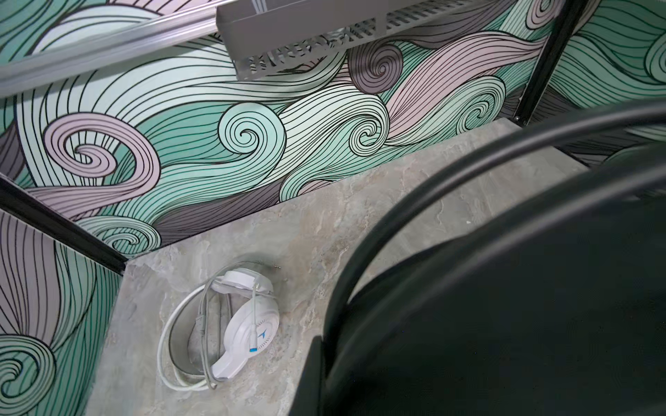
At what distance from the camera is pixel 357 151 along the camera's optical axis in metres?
0.639

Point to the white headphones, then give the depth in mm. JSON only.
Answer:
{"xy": [249, 323], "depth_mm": 364}

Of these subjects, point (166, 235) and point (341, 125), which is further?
point (166, 235)

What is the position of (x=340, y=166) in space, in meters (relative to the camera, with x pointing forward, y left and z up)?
(0.655, -0.034, 0.123)

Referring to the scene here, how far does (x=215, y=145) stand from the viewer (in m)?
0.516

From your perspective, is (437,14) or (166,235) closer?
(437,14)

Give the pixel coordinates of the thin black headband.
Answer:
(425, 193)

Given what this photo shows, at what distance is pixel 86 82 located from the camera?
38.1 cm

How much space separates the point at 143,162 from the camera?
0.493 m

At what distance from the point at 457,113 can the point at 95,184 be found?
2.922ft

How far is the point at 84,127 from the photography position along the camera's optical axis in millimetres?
421

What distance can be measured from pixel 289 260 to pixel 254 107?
317 mm

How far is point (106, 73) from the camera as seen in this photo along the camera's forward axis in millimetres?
382

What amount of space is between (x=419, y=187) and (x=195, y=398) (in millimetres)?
513

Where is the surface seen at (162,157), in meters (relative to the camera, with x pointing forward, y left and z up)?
(0.498, 0.354, 0.113)

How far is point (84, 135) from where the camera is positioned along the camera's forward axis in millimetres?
428

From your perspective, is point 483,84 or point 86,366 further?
point 483,84

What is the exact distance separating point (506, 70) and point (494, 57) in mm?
69

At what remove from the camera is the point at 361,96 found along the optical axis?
1.780 feet
